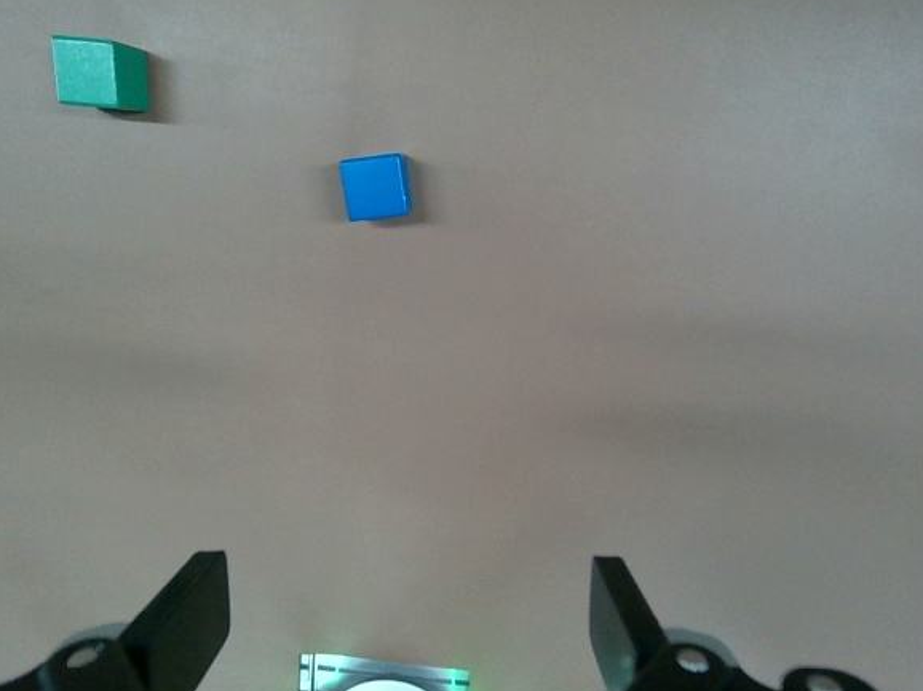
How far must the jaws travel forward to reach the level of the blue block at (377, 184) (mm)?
361 mm
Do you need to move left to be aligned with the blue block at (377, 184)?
Yes
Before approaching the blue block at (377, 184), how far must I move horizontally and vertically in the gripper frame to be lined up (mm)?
51 mm left / 151 mm up
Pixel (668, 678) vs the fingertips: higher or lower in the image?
Lower
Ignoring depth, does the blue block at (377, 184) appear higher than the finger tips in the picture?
Yes
